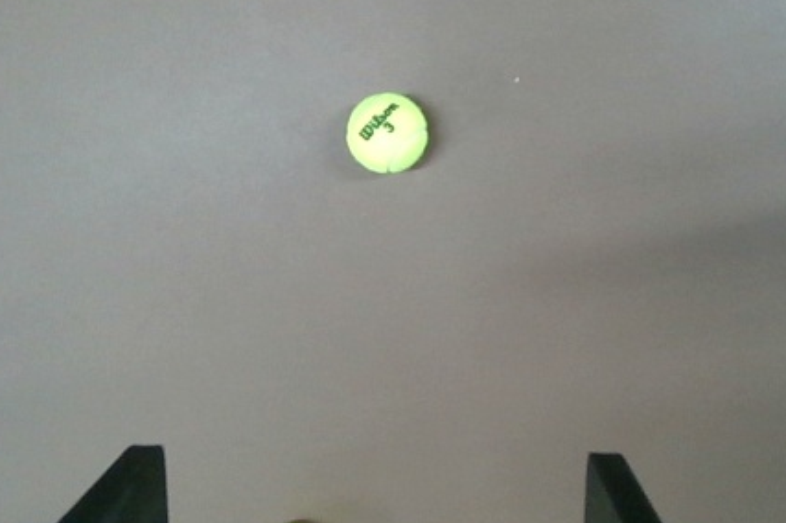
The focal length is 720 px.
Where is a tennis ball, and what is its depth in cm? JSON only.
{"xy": [385, 127], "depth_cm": 58.6}
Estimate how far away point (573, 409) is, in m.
0.673
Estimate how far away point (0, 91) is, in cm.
66.3
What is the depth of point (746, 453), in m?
0.668
